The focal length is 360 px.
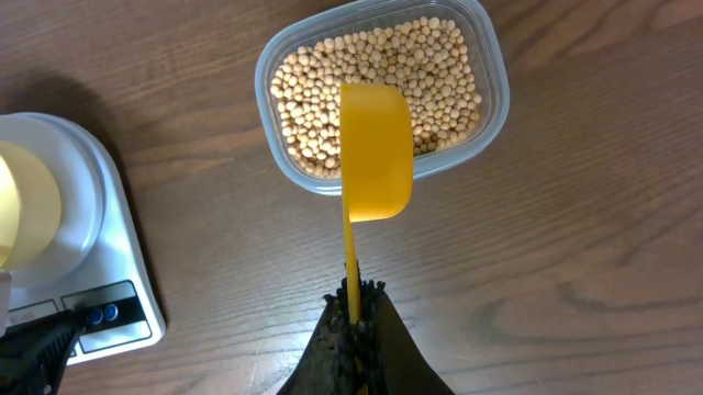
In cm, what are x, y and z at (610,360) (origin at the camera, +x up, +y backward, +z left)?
(-14.0, -29.9, -22.2)

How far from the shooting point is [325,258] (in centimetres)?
31.1

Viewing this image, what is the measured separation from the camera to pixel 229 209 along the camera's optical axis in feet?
1.031

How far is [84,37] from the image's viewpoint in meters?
0.318

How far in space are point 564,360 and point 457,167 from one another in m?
0.188

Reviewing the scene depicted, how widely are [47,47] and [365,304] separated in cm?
39.7

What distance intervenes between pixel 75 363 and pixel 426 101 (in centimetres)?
38.9

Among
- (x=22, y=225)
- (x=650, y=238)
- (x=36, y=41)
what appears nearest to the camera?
(x=22, y=225)

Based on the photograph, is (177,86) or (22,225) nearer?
(22,225)

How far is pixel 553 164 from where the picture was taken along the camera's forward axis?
0.297 meters

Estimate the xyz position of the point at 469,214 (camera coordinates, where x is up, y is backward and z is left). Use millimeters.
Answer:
(-16, -302, -103)

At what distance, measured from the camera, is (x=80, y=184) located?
0.283 meters

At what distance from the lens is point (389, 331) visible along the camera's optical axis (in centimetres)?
7.1

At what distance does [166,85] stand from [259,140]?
98 millimetres

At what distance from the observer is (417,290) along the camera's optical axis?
30.7 centimetres

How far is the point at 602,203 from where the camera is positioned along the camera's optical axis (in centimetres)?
29.5

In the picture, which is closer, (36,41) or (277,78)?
(277,78)

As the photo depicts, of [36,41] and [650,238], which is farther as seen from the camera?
[36,41]

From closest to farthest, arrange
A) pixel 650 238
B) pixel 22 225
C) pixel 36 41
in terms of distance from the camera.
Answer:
1. pixel 22 225
2. pixel 650 238
3. pixel 36 41

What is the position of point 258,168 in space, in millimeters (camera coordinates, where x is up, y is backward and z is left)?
(24, -312, 78)

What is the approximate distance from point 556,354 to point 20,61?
0.542 meters

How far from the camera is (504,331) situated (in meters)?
0.303

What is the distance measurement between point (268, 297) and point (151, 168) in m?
0.156
